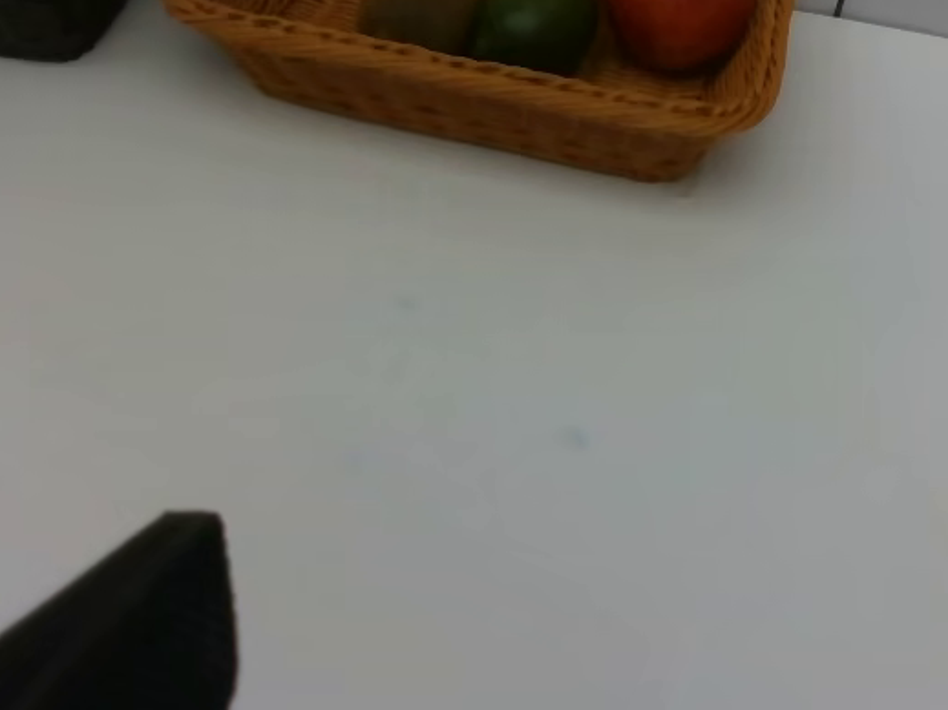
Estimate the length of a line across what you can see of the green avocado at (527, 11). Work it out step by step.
Actual size ≈ 5.9 cm
Edge pixels: (483, 3), (597, 24)
Apparent size = √((597 − 483)² + (24 − 3)²) = 116 px
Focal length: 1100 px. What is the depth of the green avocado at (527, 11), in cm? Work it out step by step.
Distance = focal length × actual size ÷ apparent size = 1100 × 5.9 ÷ 116 = 55.9 cm
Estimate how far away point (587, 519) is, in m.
0.427
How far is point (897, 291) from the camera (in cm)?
52.9
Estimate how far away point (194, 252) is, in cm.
50.0
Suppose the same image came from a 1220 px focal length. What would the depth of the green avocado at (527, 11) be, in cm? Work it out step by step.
Distance = focal length × actual size ÷ apparent size = 1220 × 5.9 ÷ 116 = 62.1 cm
